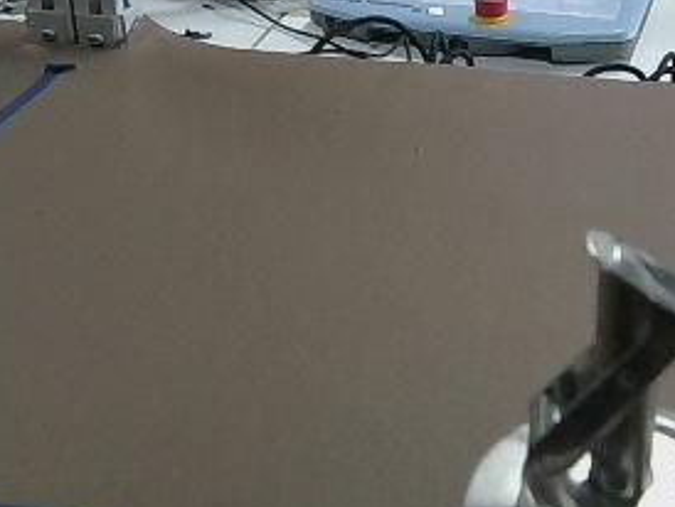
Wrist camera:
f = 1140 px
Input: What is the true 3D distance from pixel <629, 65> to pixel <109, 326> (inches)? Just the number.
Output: 22.6
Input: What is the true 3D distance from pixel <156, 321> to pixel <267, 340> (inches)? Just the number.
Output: 2.0
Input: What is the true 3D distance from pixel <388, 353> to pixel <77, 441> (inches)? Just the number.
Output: 4.8
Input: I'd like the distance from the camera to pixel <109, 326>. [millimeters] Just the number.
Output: 503
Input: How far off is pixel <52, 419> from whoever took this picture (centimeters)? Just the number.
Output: 45.5
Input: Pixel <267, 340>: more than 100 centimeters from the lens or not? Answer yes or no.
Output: No
